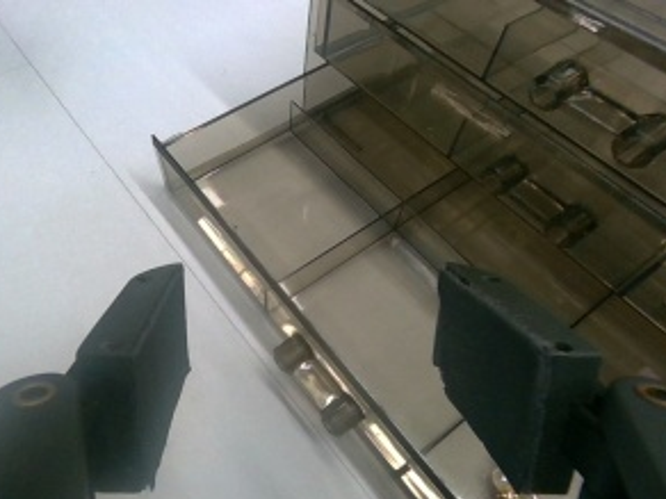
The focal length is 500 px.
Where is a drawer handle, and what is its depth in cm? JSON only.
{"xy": [646, 133], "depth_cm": 12.0}
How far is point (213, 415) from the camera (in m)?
0.170
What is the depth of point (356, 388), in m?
0.144
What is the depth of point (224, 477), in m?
0.159
